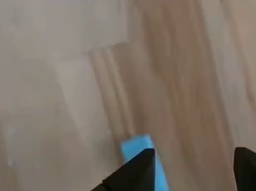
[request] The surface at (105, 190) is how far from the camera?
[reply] 69 mm
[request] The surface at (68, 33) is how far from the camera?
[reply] 140 mm
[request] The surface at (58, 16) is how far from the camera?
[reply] 140 mm
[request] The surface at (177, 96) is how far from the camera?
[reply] 138 mm
